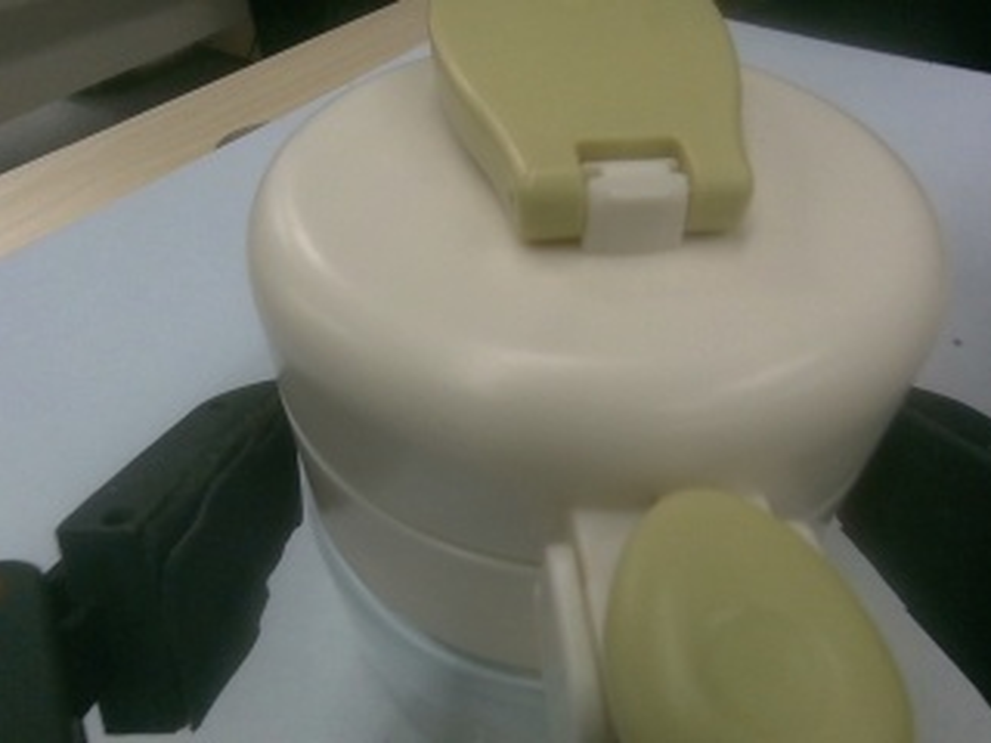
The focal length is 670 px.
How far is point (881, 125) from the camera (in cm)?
32.5
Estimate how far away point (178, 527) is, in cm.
6.5
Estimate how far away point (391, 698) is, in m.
0.145
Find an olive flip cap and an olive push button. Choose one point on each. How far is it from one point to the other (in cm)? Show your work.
Olive flip cap: pixel (586, 106), depth ≈ 5.9 cm
Olive push button: pixel (750, 636), depth ≈ 4.0 cm
Difference across the image ≈ 4.0 cm
Depth difference = 5.9 - 4.0 = 1.9 cm
Straight-line distance = √(difference across the image² + depth difference²) = √(4.0² + 1.9²) = 4.4 cm
